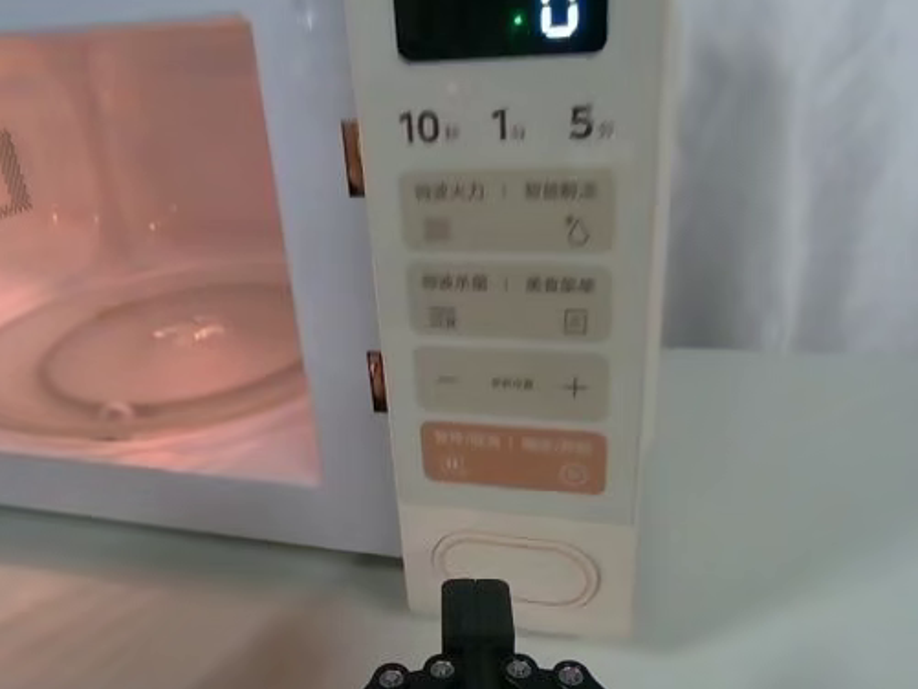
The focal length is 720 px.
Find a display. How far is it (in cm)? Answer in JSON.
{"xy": [501, 2], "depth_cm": 17.3}
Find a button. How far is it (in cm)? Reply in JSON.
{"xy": [515, 567], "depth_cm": 24.7}
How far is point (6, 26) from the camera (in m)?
0.208
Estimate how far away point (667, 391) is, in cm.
44.0
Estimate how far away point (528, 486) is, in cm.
23.1
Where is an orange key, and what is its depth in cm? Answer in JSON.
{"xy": [512, 455], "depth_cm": 22.8}
